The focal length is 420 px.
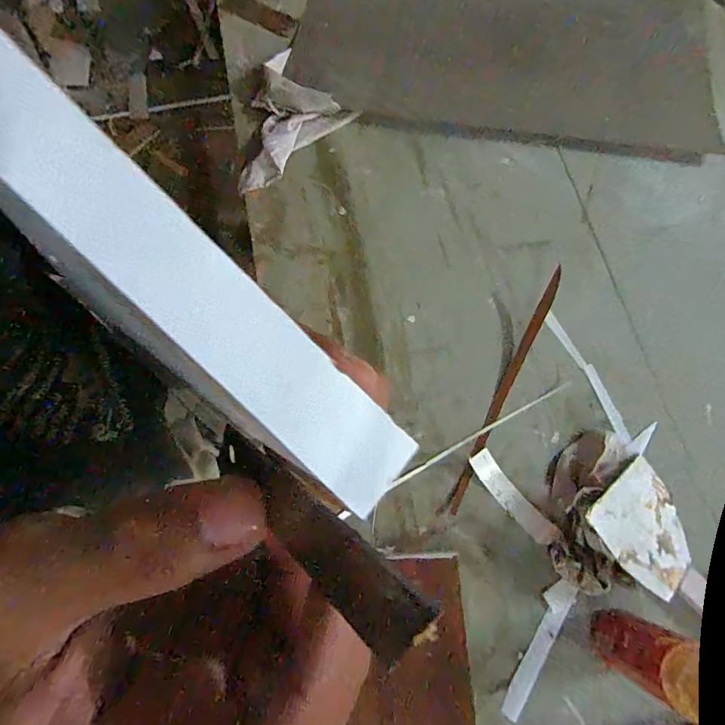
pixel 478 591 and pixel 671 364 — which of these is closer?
pixel 478 591

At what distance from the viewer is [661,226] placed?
59.0cm

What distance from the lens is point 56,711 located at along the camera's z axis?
94mm

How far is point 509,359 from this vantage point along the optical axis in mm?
526

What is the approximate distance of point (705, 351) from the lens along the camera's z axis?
0.53m

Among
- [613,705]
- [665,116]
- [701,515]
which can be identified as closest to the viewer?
[613,705]

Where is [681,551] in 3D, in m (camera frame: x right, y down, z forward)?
(0.337, 0.199, 0.446)

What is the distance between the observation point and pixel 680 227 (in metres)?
0.58

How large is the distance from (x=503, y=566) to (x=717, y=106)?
0.68 metres

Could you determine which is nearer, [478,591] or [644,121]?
[478,591]

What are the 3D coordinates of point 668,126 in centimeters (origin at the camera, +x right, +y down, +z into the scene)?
(43.1, -33.1, 59.5)

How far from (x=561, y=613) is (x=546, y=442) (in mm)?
176

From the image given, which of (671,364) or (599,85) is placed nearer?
(671,364)

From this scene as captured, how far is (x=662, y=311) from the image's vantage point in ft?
1.77

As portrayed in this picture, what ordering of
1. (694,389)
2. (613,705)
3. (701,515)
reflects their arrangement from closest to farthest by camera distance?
(613,705) < (701,515) < (694,389)

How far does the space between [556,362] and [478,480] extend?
0.597 feet

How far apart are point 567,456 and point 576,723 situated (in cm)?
25.6

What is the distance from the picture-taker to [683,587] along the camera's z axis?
0.44 meters

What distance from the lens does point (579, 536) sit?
0.45 m

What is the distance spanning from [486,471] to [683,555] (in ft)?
0.71

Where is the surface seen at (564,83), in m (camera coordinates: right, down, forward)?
(0.303, -0.419, 0.634)

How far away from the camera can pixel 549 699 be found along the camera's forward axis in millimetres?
421

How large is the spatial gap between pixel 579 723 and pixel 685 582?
0.18 metres
